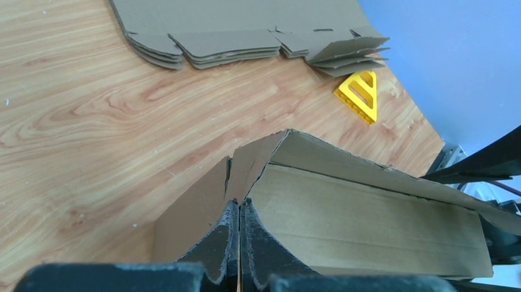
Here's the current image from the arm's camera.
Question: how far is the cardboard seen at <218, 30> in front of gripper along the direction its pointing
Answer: 374 millimeters

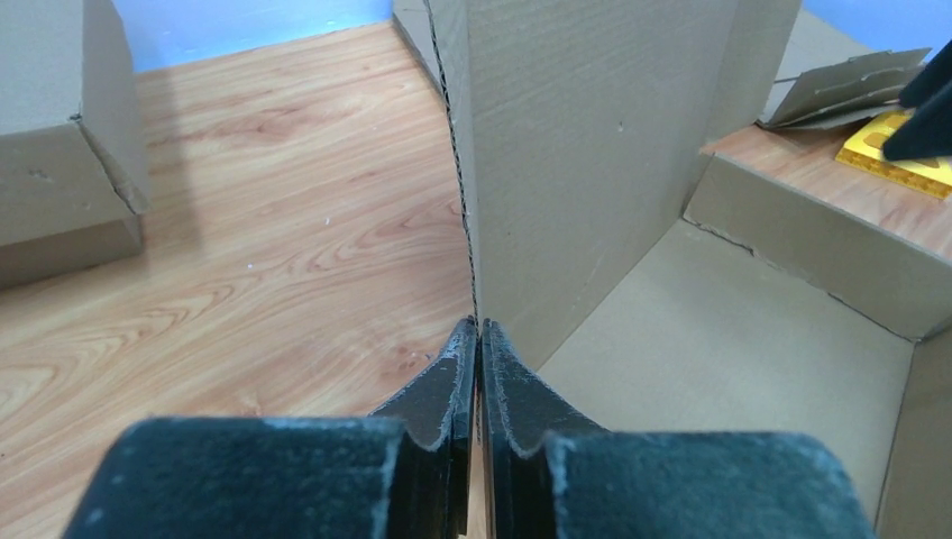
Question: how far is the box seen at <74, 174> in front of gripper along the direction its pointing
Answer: 107 millimeters

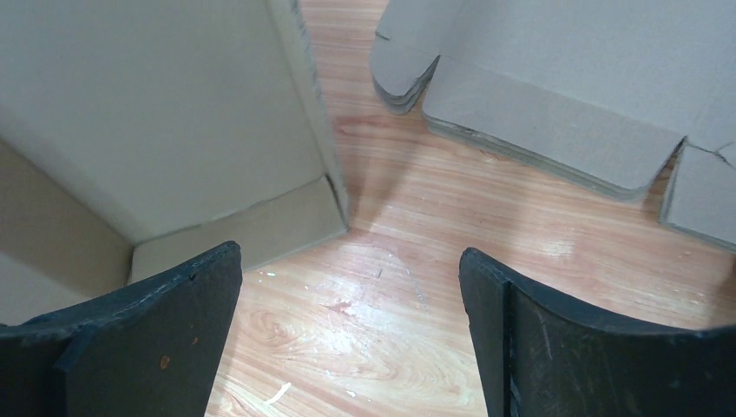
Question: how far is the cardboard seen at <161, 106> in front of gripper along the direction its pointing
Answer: 119 millimeters

